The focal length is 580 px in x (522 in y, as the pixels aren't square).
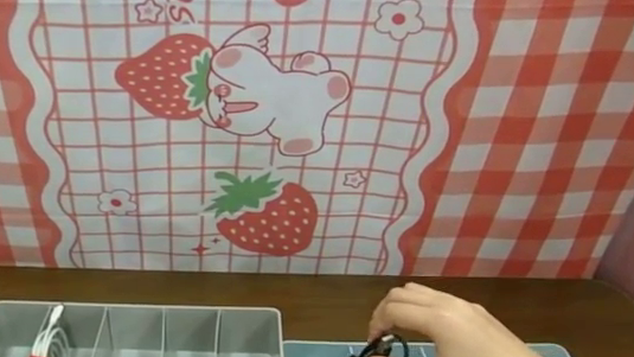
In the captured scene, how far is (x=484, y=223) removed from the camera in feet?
2.568

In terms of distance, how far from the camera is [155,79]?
58.4 cm

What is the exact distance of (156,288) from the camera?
0.749 metres

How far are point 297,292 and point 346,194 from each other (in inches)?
6.38

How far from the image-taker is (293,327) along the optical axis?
72.5 centimetres

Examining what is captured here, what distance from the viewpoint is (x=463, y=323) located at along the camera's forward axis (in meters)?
0.451

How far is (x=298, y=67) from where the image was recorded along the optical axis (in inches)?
24.28

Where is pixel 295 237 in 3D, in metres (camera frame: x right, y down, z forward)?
(-0.030, 0.085, 0.760)

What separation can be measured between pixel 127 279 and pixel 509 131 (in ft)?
1.695

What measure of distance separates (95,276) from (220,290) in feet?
0.581

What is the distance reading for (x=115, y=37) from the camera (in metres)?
0.540

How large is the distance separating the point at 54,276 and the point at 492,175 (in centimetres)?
58.6

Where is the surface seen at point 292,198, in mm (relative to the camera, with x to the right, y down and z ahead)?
(-33, 28, 726)

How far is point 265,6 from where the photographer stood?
1.854 feet

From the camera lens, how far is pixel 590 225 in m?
0.822

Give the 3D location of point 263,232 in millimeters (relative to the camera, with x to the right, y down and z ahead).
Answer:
(-71, 77, 747)
